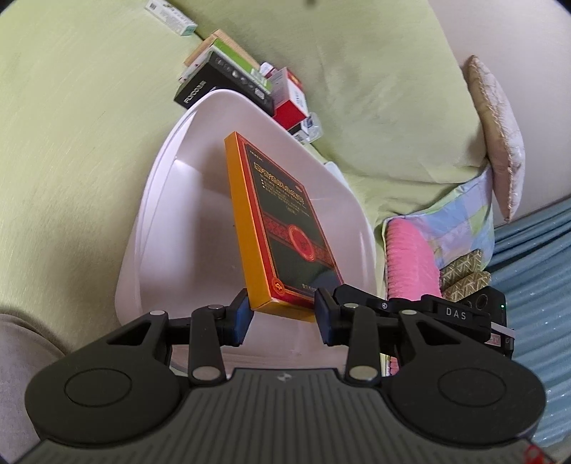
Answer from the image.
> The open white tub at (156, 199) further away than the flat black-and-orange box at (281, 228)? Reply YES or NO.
NO
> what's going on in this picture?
a black gripper is holding a flat dark box with orange edges over an open white tub on a pale green couch, with some small boxes and pillows around.
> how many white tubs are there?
just one
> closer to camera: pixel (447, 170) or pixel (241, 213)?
pixel (241, 213)
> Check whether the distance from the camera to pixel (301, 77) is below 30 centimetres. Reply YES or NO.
NO
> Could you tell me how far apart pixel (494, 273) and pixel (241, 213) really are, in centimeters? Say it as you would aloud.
one hundred sixty-six centimetres
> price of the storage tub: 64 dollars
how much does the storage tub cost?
64 dollars
